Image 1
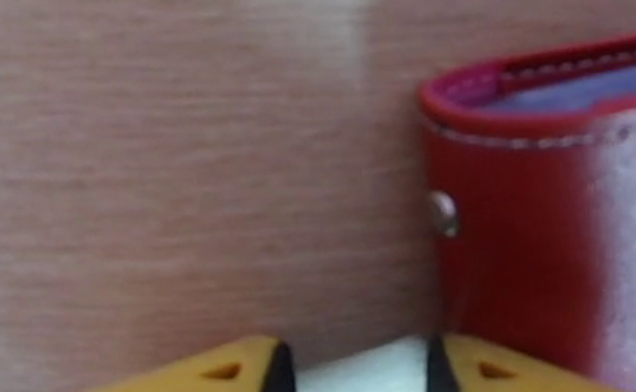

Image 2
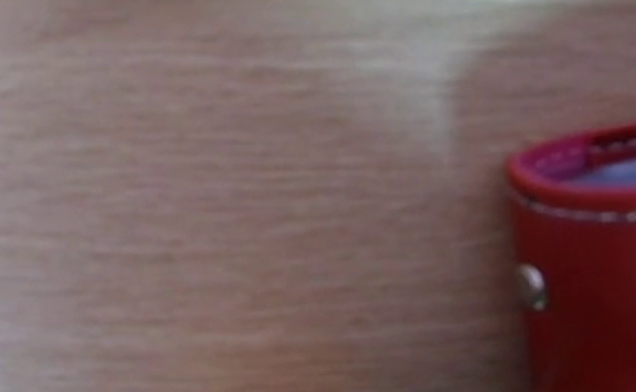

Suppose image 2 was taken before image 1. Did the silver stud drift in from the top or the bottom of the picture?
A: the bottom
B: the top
A

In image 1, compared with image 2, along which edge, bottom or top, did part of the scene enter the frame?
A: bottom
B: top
A

